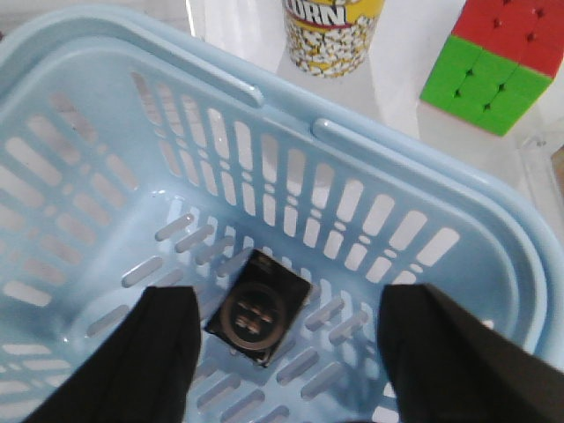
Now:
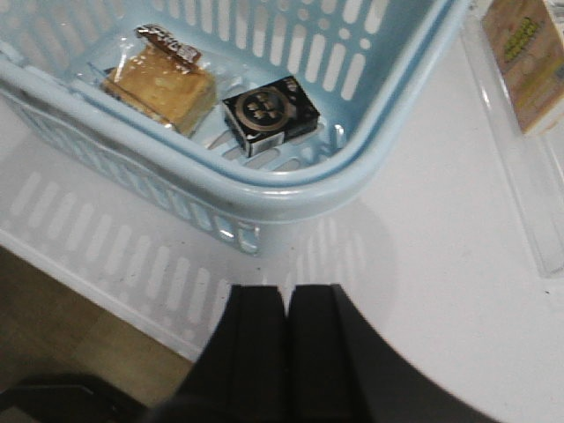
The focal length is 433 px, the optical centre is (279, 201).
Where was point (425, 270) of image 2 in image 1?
out of view
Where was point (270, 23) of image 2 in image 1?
[302, 221]
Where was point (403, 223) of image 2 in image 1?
out of view
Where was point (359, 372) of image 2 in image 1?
on the gripper
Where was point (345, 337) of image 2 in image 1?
on the gripper
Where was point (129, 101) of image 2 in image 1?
hidden
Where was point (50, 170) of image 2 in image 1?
hidden
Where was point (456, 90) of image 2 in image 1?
hidden
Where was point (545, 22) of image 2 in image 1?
out of view
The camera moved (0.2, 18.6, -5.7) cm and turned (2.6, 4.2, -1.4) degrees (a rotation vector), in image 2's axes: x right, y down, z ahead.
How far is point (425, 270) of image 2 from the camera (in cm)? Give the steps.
In image 1: out of view, so can't triangulate
Depth by eye ≈ 36.8 cm
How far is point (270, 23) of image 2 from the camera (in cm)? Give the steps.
In image 1: (302, 221)
Lens distortion: small
Without the rotation = (302, 221) rotated by (-2.6, -4.2, 1.4) degrees = (270, 241)
Shift in y = 241 - 23 = 218 px
Pixels from centre = 241 - 201 = 40 px
Depth = (focal length × move down - pixels from centre × move ahead) / shift = (433 × 18.6 - 40 × (-5.7)) / 218 = (8053.8 - (-228)) / 218 = 8281.8 / 218 = 38.0 cm
